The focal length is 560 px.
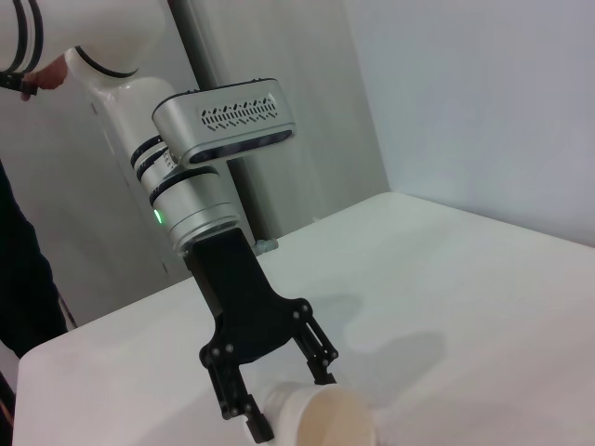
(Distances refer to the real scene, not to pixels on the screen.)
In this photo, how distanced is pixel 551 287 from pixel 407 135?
0.34m

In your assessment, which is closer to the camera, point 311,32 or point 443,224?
point 443,224

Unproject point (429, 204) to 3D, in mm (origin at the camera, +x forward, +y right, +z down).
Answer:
(840, 187, -30)

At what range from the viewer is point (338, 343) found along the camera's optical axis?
0.57 metres

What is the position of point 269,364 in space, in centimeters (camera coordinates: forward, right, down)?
(56.9, -3.5, 14.1)

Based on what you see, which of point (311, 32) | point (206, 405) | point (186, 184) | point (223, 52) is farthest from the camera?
point (223, 52)

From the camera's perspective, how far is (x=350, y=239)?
806 mm

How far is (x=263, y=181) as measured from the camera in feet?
7.21

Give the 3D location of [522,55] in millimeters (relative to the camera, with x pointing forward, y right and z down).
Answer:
(586, 225, -175)

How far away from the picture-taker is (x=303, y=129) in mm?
1681

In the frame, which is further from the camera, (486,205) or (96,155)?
(96,155)

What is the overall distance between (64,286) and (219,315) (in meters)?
2.07

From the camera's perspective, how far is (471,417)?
0.43 m

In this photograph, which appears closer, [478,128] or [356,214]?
[478,128]

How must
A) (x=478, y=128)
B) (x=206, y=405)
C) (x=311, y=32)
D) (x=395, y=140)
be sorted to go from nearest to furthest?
(x=206, y=405) < (x=478, y=128) < (x=395, y=140) < (x=311, y=32)

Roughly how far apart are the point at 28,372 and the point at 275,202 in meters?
1.52

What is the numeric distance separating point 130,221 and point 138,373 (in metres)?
1.79

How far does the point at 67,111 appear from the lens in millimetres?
2123

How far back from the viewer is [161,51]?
2.21 m

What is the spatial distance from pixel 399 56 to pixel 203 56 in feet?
5.29

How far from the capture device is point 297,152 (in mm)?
1794

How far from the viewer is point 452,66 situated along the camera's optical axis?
68.2 centimetres

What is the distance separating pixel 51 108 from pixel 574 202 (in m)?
1.97
